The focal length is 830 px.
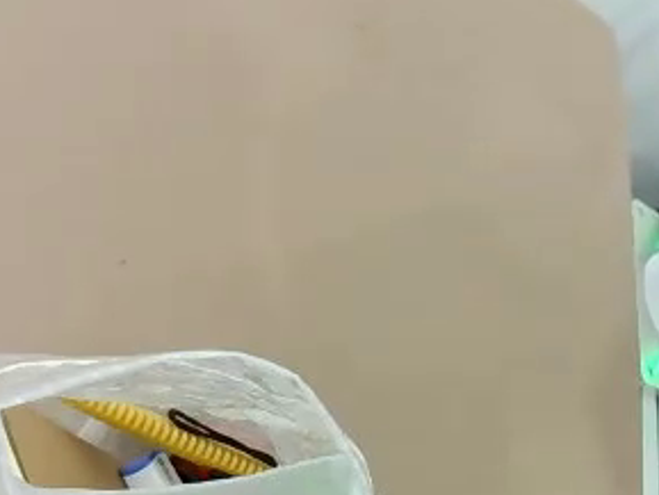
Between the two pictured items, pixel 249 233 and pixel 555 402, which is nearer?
pixel 249 233

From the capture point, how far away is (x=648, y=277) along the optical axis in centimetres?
89.2

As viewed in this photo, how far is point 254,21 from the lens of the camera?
51.5 centimetres

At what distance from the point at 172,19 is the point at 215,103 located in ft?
0.20

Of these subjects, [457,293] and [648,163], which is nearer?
[457,293]

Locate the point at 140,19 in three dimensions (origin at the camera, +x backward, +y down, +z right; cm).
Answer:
(-46.8, -13.5, -11.2)

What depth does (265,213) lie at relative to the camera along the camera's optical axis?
0.46m

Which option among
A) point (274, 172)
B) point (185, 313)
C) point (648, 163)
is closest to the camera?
point (185, 313)

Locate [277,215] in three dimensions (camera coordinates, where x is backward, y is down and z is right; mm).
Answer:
(-466, -18, -30)

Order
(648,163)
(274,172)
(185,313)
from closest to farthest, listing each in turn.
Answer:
(185,313) → (274,172) → (648,163)

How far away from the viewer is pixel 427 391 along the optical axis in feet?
1.55

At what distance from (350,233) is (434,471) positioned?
0.15m

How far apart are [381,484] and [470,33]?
0.37m

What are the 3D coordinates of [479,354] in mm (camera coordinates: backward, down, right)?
(-507, 66, 94)

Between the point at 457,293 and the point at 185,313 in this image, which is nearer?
the point at 185,313

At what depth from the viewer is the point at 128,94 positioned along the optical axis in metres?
0.44

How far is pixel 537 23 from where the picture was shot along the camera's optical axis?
0.70 m

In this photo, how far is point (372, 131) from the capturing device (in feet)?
1.75

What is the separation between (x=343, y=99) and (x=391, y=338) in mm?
161

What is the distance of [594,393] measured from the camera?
55.1 centimetres

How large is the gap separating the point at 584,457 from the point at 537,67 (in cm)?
33.0

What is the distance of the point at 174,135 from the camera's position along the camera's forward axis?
450 millimetres

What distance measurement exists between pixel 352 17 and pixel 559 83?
0.21 meters
